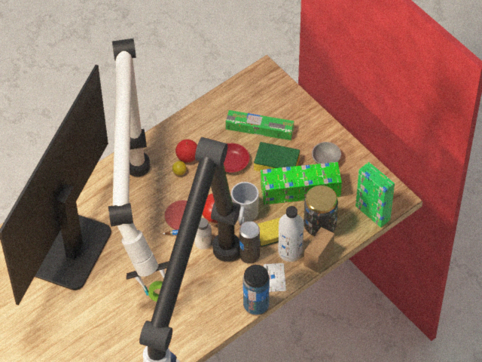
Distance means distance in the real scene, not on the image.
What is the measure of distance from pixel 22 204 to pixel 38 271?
17.71 inches

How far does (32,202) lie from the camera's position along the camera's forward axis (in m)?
3.888

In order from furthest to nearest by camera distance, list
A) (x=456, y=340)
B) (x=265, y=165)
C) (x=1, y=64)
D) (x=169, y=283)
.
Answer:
1. (x=1, y=64)
2. (x=456, y=340)
3. (x=265, y=165)
4. (x=169, y=283)

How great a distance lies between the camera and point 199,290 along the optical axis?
4.208 m

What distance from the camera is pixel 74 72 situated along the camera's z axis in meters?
5.816

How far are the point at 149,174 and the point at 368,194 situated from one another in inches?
24.41

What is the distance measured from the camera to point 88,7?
5.995m

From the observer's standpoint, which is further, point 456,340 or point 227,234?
point 456,340

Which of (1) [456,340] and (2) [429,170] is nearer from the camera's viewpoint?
(2) [429,170]

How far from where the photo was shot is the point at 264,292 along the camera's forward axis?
160.74 inches

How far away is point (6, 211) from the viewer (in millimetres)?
5469

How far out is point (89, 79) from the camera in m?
4.008

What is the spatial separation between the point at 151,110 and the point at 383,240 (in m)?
1.112

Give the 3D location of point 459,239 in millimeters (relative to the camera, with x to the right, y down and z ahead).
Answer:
(739, 197, 5390)

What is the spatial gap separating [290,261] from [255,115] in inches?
18.53

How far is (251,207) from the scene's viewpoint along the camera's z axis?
4278 mm

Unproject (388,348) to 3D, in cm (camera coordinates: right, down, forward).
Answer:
(47.8, 54.1, 515.2)
